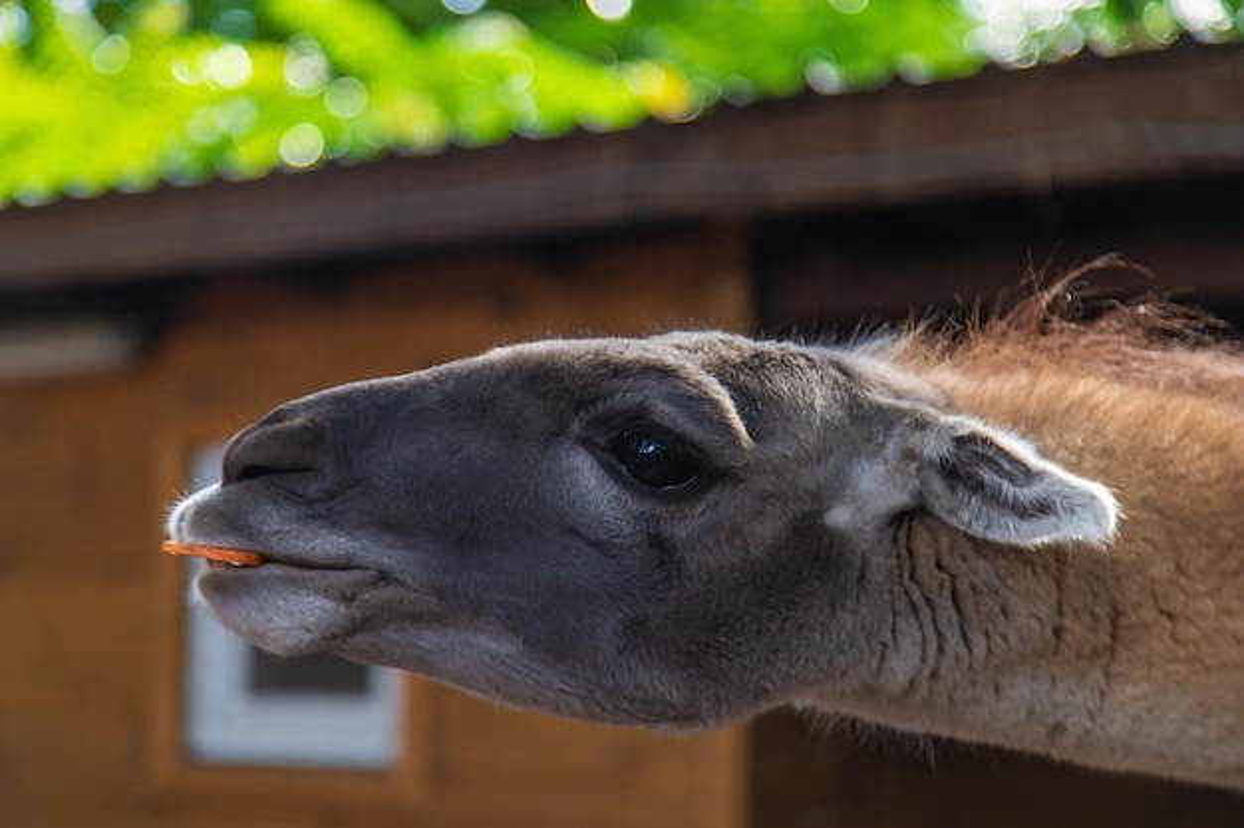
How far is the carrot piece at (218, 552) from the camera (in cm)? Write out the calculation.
Edge pixels: (161, 545), (263, 562)
True size ≈ 19.2 cm
Size in pixels = sqrt((263 - 161)^2 + (562 - 545)^2) = 103 px
Focal length ≈ 1820 px
Distance from the camera = focal length * true size / size in pixels = 1820 * 19.2 / 103 = 339.3 cm
